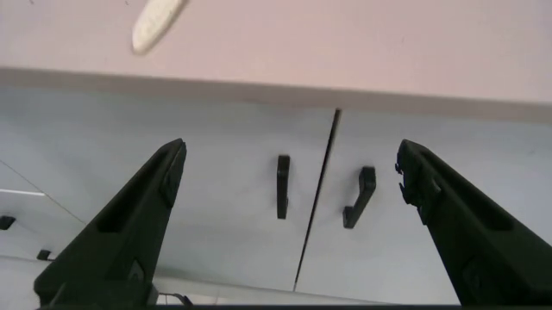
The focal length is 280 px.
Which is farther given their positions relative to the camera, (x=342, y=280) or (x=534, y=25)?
(x=342, y=280)

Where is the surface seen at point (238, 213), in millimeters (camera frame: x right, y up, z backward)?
(-47, -75, -362)

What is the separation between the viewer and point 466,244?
3.15 inches

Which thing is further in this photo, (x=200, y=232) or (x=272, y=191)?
(x=200, y=232)

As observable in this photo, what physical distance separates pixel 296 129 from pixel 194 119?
81 mm

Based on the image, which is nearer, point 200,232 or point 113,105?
point 113,105

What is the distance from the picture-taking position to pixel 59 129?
0.798ft

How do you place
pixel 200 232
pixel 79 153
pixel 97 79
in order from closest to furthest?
pixel 97 79 → pixel 79 153 → pixel 200 232

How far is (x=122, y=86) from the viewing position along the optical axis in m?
0.19

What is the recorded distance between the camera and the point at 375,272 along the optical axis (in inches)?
20.17

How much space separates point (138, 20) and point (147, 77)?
0.227 ft

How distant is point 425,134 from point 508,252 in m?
0.17

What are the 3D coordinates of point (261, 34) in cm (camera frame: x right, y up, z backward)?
(-1.1, 9.4, -21.8)

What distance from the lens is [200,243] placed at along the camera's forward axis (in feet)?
1.60

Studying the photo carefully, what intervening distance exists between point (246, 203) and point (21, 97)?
0.23 metres

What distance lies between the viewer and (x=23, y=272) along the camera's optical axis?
2.738 ft

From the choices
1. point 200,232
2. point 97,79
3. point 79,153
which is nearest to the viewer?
point 97,79

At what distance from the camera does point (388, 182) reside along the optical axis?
0.920ft

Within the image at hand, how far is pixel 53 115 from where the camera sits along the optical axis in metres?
0.23

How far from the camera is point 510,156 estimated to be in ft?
0.74

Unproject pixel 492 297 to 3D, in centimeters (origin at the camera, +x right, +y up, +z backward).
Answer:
(5.5, -3.6, -7.0)

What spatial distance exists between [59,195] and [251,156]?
0.29 metres

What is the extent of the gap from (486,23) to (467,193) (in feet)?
0.68
